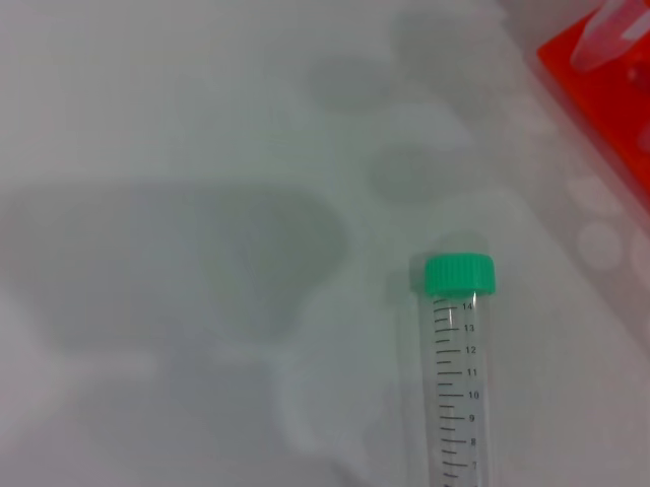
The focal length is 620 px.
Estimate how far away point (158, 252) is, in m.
0.186
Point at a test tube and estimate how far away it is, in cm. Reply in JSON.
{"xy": [459, 279], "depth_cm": 18.8}
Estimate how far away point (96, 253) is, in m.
0.183
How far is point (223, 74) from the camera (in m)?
0.203
